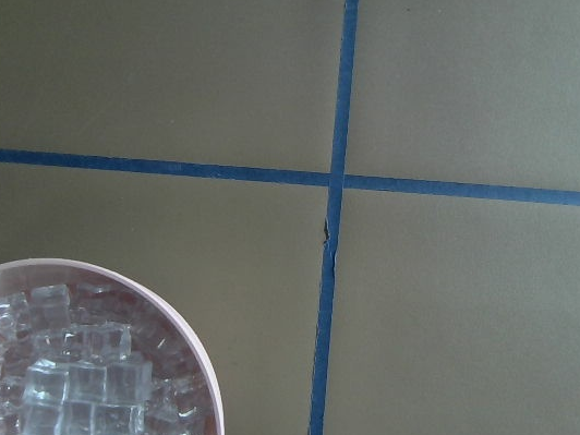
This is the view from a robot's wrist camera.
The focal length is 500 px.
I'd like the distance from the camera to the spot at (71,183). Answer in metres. 0.386
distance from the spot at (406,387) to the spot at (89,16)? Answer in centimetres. 36.7
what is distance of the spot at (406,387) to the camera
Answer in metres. 0.361
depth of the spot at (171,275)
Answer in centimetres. 37.6
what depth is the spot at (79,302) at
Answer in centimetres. 33.0
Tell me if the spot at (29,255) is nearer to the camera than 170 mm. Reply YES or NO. NO
